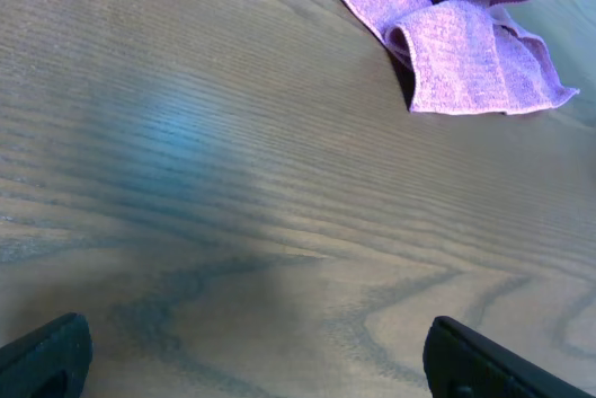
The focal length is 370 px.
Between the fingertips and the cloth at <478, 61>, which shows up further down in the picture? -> The fingertips
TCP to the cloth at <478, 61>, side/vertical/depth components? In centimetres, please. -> Right 20.9 cm / up 4.3 cm / forward 29.1 cm
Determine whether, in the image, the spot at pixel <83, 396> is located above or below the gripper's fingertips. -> Below
